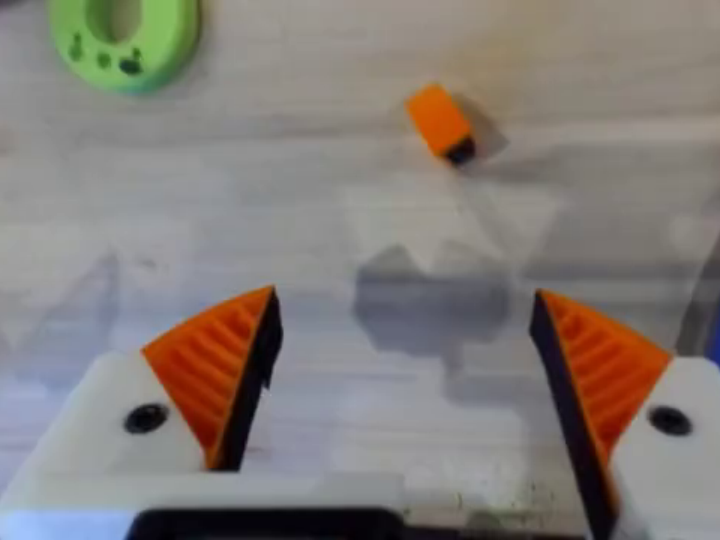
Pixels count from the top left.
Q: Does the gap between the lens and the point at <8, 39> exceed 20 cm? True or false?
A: true
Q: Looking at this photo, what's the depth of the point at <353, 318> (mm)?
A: around 343 mm
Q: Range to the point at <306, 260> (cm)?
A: around 34.5 cm
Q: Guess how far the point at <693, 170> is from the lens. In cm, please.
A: around 28.7 cm
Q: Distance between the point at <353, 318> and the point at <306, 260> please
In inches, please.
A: around 1.8 in
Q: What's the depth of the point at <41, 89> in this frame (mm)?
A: around 369 mm
